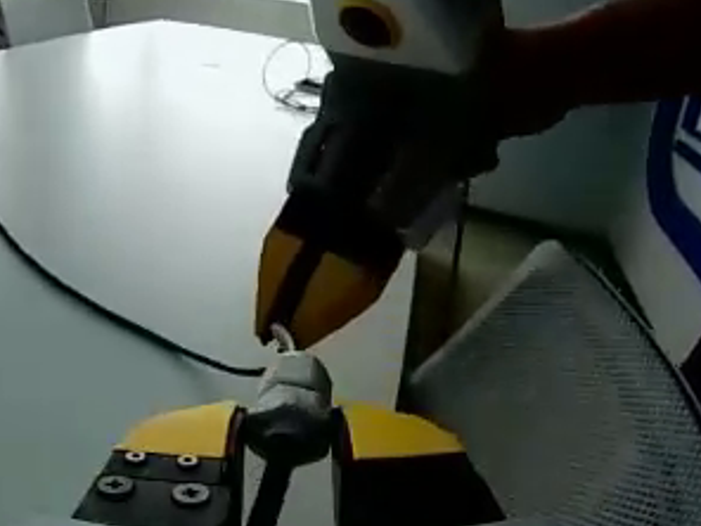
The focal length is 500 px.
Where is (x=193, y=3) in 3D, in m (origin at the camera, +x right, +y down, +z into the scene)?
(-0.804, -1.340, 2.252)

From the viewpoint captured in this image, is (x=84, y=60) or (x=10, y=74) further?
(x=84, y=60)

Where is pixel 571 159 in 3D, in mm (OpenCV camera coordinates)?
(1093, -460, 2240)

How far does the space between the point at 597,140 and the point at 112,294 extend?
231.9 cm

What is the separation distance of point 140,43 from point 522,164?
178.3 centimetres

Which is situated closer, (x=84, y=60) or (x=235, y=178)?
(x=235, y=178)

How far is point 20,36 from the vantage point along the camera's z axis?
1179mm

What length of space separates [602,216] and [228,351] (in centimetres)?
239.3

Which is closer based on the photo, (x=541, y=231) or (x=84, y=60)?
(x=84, y=60)

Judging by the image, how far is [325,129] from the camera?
227 mm

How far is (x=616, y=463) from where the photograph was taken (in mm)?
211

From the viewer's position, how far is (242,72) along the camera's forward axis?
4.062 ft

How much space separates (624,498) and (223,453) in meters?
0.205

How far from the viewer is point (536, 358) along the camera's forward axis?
29.6 centimetres

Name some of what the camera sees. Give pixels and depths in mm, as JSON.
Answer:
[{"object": "gland", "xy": [290, 399], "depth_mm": 119}]

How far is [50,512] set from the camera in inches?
9.11

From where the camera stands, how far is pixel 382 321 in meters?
0.471

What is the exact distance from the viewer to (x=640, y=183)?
6.767 ft
